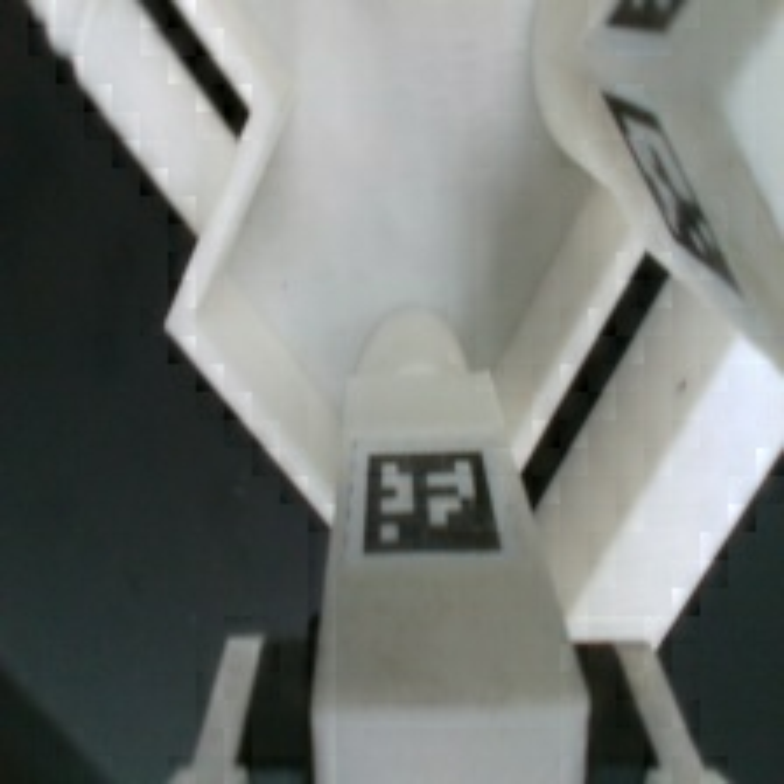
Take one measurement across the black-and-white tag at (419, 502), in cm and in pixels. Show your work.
Real size ≈ 1.8 cm
Edge pixels: (369, 502), (488, 502)
Size in the image = 488 - 369 = 119 px
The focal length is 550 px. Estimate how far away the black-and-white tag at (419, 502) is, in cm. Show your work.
Distance from the camera = focal length * real size / size in the image = 550 * 1.8 / 119 = 8.3 cm
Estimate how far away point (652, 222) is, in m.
0.097
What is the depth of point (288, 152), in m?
0.132
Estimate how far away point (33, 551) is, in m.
0.154
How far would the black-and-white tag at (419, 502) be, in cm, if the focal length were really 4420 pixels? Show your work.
Distance from the camera = focal length * real size / size in the image = 4420 * 1.8 / 119 = 66.9 cm
